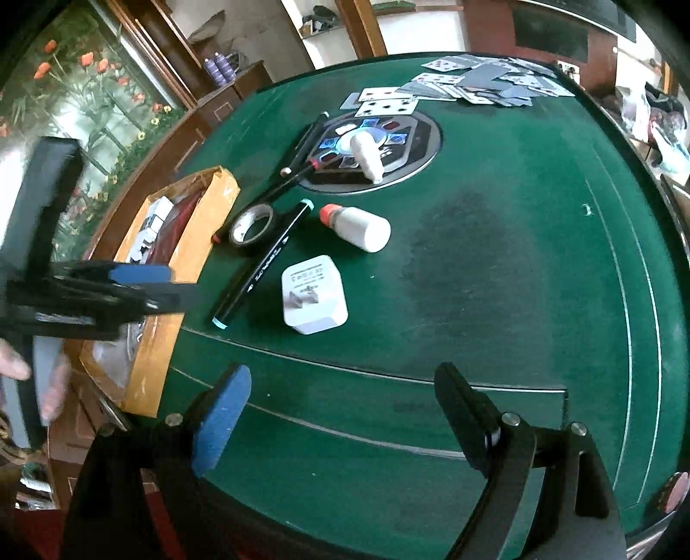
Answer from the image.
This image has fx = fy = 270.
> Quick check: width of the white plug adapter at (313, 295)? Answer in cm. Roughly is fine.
4
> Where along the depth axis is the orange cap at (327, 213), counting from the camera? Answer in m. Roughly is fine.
0.23
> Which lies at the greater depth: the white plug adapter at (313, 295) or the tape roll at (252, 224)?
tape roll
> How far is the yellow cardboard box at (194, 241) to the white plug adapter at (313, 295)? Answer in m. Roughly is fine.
0.18
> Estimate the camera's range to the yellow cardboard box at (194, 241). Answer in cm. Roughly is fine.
26
